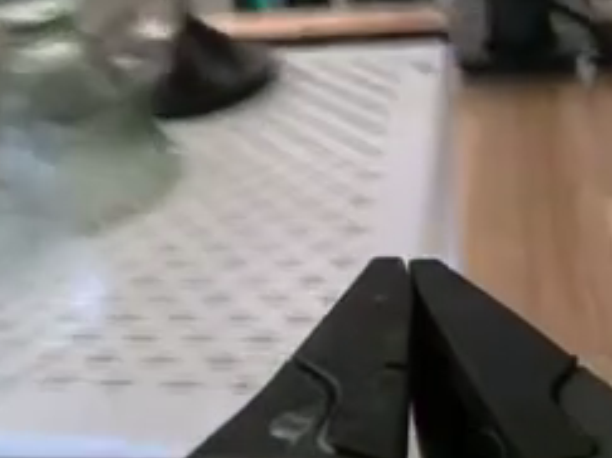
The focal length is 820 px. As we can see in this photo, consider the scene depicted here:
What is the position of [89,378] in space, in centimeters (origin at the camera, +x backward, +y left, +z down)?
(-19.9, 5.2, 3.5)

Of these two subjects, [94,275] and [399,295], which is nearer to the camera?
[399,295]

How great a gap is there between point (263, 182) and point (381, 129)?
0.159 feet

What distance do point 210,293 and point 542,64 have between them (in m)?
0.510

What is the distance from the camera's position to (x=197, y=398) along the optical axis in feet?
0.617

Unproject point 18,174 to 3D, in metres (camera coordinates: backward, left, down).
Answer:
(-0.259, 0.090, -0.017)

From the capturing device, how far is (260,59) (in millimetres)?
337

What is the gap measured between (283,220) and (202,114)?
88 millimetres

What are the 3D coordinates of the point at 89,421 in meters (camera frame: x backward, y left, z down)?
(-0.187, 0.048, 0.043)

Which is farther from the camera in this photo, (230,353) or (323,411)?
(230,353)

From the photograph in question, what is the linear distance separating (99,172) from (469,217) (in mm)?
287

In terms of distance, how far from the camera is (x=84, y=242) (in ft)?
0.819

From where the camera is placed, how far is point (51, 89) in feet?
0.837

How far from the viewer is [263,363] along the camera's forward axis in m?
0.195

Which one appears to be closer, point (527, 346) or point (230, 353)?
point (527, 346)

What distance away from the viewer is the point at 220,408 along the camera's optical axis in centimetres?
18.4

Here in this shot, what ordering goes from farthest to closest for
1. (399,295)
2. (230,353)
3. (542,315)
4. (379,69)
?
(542,315), (379,69), (230,353), (399,295)

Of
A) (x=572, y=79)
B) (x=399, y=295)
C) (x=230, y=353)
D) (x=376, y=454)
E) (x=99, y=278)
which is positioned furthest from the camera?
(x=572, y=79)

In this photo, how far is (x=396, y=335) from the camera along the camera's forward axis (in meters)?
0.082

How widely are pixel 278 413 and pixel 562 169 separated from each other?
0.493 meters

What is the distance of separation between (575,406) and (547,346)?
13 mm

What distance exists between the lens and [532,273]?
17.57 inches

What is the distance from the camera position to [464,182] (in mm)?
533
